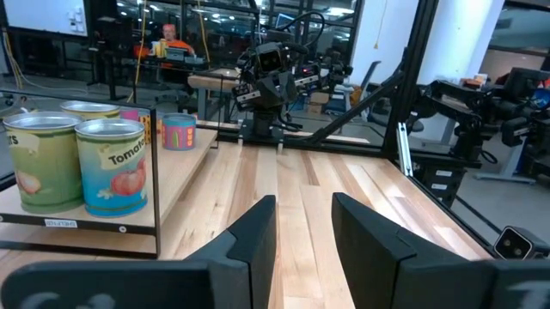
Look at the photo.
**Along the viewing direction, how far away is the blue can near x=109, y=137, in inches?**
11.2

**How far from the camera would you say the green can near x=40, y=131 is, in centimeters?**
27.8

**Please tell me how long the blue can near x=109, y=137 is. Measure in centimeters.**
10.9

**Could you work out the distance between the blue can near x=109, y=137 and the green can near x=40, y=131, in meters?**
0.068

